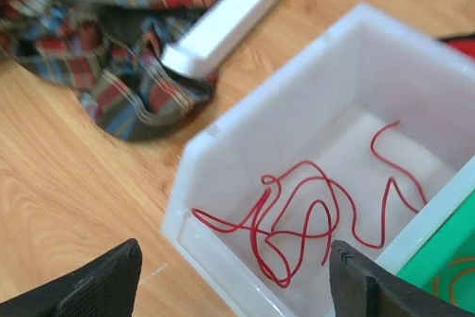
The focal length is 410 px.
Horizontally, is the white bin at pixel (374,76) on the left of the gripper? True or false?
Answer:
false
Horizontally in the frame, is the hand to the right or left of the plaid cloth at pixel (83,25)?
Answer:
right
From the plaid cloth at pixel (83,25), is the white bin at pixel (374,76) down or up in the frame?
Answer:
down
